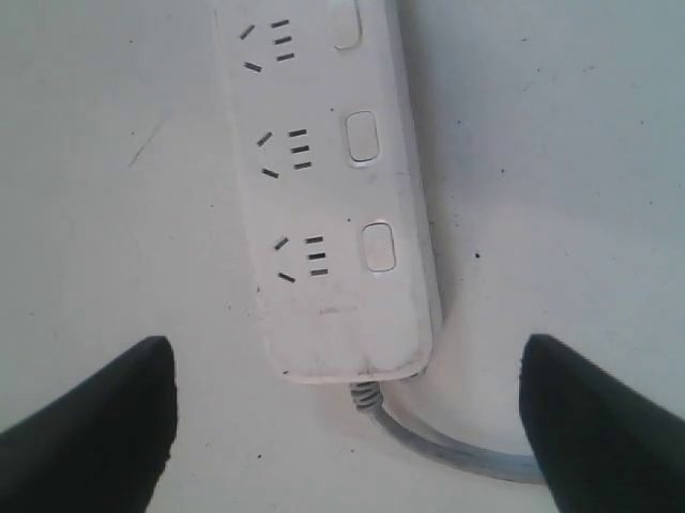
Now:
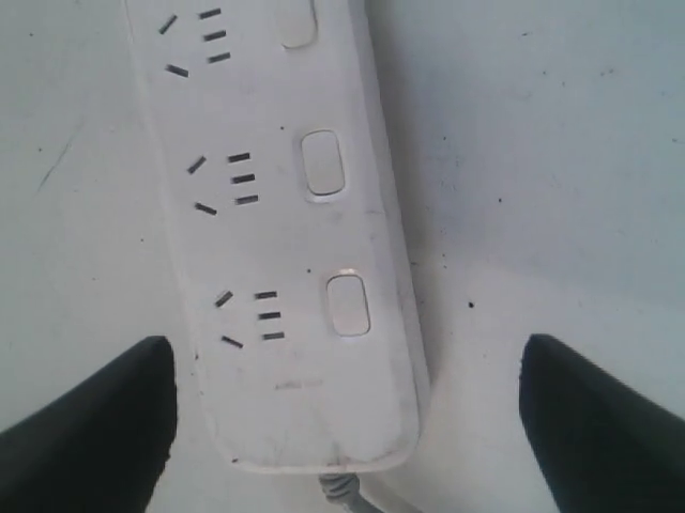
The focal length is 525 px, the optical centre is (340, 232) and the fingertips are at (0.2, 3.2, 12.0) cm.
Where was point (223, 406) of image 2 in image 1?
[277, 329]
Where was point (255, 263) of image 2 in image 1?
[306, 214]
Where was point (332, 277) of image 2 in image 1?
[367, 225]
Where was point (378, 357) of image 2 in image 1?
[401, 287]
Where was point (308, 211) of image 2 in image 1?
[350, 173]
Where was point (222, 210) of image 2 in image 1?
[282, 173]
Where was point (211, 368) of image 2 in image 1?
[269, 298]
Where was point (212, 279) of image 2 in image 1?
[272, 228]
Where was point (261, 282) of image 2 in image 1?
[311, 229]
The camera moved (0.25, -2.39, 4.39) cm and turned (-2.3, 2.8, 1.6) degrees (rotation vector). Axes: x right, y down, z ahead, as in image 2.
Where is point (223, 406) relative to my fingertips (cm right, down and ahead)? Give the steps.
In image 1: (277, 329)
Lens distortion: small
With the camera's turn undone = (277, 329) rotated by (2.3, -2.8, -1.6) degrees = (254, 310)
Disparity in y = 310 - 406 = -96 px
Pixels from centre = 310 - 232 = 78 px
Depth = (focal length × move down - pixels from centre × move ahead) / disparity = (525 × (-2.39) - 78 × 4.39) / (-96) = (-1254.75 - 342.42) / (-96) = -1597.17 / (-96) = 16.6 cm
Right of the camera = (x - centre x) × depth / focal length = (223 - 340) × 16.6 / 525 = -3.7 cm
Down from the camera = (y - centre y) × depth / focal length = (406 - 232) × 16.6 / 525 = 5.5 cm
From the fingertips = (right, down, depth) - fingertips = (-3.7, 5.5, 16.6) - (0.2, 3.2, 12.0) = (-3.9, 2.3, 4.6) cm
Between the fingers? no
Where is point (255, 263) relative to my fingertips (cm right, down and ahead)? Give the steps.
In image 1: (306, 214)
Lens distortion: small
With the camera's turn undone = (306, 214) rotated by (2.3, -2.8, -1.6) degrees = (279, 194)
Disparity in y = 194 - 263 = -69 px
Pixels from centre = 194 - 232 = -38 px
Depth = (focal length × move down - pixels from centre × move ahead) / disparity = (525 × (-2.39) - (-38) × 4.39) / (-69) = (-1254.75 - (-166.82)) / (-69) = -1087.93 / (-69) = 15.8 cm
Right of the camera = (x - centre x) × depth / focal length = (255 - 340) × 15.8 / 525 = -2.6 cm
Down from the camera = (y - centre y) × depth / focal length = (263 - 232) × 15.8 / 525 = 0.9 cm
From the fingertips = (right, down, depth) - fingertips = (-2.6, 0.9, 15.8) - (0.2, 3.2, 12.0) = (-2.8, -2.3, 3.8) cm
Between the fingers? no
